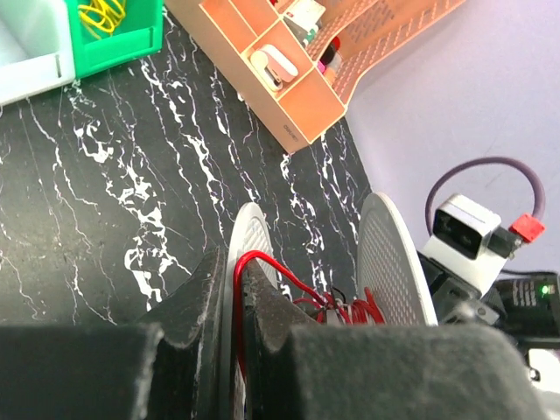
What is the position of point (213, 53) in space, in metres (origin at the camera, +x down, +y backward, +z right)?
(-0.216, -0.517, -0.092)

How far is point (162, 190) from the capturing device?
0.408m

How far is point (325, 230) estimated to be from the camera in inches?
24.30

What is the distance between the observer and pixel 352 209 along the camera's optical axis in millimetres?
698

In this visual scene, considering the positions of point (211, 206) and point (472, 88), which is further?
point (472, 88)

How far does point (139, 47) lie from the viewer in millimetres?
393

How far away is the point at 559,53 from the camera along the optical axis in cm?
60.5

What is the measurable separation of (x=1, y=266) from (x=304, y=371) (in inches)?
13.05

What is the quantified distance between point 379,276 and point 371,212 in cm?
2.8

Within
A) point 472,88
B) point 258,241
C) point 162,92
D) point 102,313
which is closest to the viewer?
point 258,241

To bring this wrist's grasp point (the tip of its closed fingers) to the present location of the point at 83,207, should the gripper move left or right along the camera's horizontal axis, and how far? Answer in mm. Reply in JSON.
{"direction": "left", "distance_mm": 165}

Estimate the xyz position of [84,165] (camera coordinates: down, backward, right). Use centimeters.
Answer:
(-4.3, -34.8, -19.0)

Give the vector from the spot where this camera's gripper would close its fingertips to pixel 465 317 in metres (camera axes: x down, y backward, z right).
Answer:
(0.065, -0.165, 0.165)

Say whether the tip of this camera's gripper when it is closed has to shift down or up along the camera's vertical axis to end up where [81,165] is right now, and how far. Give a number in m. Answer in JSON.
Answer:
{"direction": "up", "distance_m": 0.062}

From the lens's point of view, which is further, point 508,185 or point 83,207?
point 508,185

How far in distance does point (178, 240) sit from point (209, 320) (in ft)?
1.118

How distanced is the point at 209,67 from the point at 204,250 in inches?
10.26

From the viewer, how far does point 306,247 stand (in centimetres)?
57.0

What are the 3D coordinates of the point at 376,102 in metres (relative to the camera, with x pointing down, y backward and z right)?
(-0.211, -0.770, 0.187)

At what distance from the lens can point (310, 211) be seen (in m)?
0.601

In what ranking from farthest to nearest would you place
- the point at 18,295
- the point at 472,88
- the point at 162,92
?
the point at 472,88
the point at 162,92
the point at 18,295

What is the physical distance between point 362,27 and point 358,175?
277 mm

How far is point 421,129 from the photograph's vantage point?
735 mm

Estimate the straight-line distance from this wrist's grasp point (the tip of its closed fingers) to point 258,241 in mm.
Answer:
14

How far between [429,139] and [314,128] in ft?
0.862

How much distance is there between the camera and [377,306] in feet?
0.507

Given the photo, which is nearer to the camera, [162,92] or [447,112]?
[162,92]
